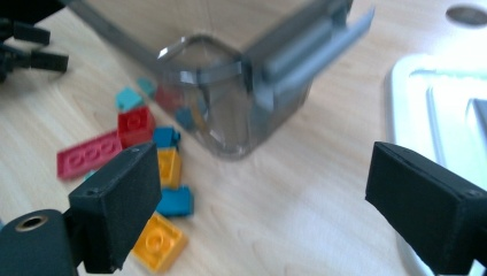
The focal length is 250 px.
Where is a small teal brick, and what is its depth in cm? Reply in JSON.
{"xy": [129, 100], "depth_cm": 27.4}
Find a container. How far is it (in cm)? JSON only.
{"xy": [247, 89], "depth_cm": 13.8}
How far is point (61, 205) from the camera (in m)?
0.23
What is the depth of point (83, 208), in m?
0.06
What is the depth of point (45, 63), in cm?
30.7
